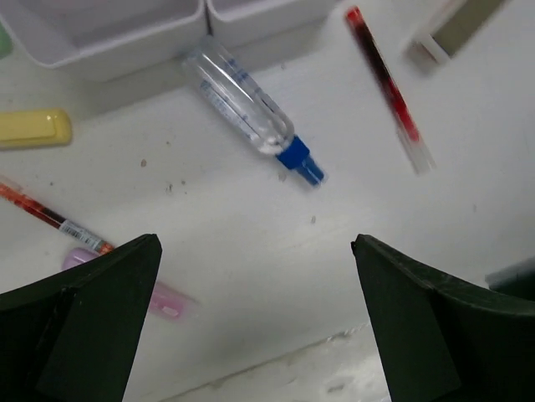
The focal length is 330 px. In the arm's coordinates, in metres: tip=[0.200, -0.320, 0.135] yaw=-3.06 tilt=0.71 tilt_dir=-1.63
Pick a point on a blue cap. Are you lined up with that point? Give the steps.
Blue cap: pixel (296, 158)
Going straight down, the gripper lands at: (244, 197)
Gap right in the picture ≈ 0.037 m
Gap up in the picture ≈ 0.033 m
Picture right, in the arm's axes = (cos(yaw), sin(yaw)) = (cos(-3.06), sin(-3.06)) = (-0.997, -0.082)
Picture up, in the arm's axes = (-sin(yaw), cos(yaw)) = (0.082, -0.997)
Move = gap right × picture right + gap up × picture up = 0.037 × (-0.997, -0.082) + 0.033 × (0.082, -0.997) = (-0.034, -0.036) m
Target = tip + move = (0.200, -0.320) + (-0.034, -0.036) = (0.166, -0.356) m
Length of the move = √((-0.034)² + (-0.036)²) = 0.050 m
Lined up (within 0.02 m)? 0.050 ≥ 0.02, so no
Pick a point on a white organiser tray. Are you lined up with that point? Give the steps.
White organiser tray: pixel (95, 39)
Going straight down, the gripper lands at: (244, 197)
Gap right in the picture ≈ -0.102 m
Gap up in the picture ≈ 0.116 m
Picture right, in the arm's axes = (cos(yaw), sin(yaw)) = (cos(-3.06), sin(-3.06)) = (-0.997, -0.082)
Picture up, in the arm's axes = (-sin(yaw), cos(yaw)) = (0.082, -0.997)
Move = gap right × picture right + gap up × picture up = -0.102 × (-0.997, -0.082) + 0.116 × (0.082, -0.997) = (0.111, -0.107) m
Target = tip + move = (0.200, -0.320) + (0.111, -0.107) = (0.311, -0.427) m
Length of the move = √(0.111² + (-0.107)²) = 0.154 m
Lined up (within 0.02 m)? 0.154 ≥ 0.02, so no
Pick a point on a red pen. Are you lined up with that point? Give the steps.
Red pen: pixel (419, 154)
Going straight down, the gripper lands at: (244, 197)
Gap right in the picture ≈ 0.147 m
Gap up in the picture ≈ 0.034 m
Picture right, in the arm's axes = (cos(yaw), sin(yaw)) = (cos(-3.06), sin(-3.06)) = (-0.997, -0.082)
Picture up, in the arm's axes = (-sin(yaw), cos(yaw)) = (0.082, -0.997)
Move = gap right × picture right + gap up × picture up = 0.147 × (-0.997, -0.082) + 0.034 × (0.082, -0.997) = (-0.144, -0.046) m
Target = tip + move = (0.200, -0.320) + (-0.144, -0.046) = (0.056, -0.366) m
Length of the move = √((-0.144)² + (-0.046)²) = 0.151 m
Lined up (within 0.02 m)? 0.151 ≥ 0.02, so no
